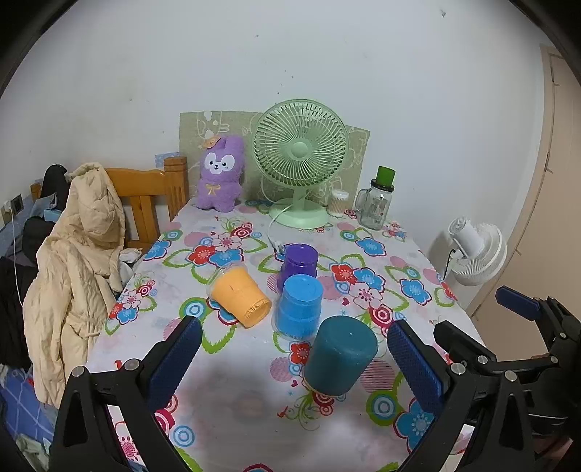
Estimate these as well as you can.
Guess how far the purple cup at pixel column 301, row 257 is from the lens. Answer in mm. 344 millimeters
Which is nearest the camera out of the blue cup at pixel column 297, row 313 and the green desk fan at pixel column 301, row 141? the blue cup
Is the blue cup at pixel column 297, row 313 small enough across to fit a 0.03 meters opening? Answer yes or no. no
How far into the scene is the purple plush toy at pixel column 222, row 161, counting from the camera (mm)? 563 millimeters
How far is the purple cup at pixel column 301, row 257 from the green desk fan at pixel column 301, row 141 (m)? 0.251 meters
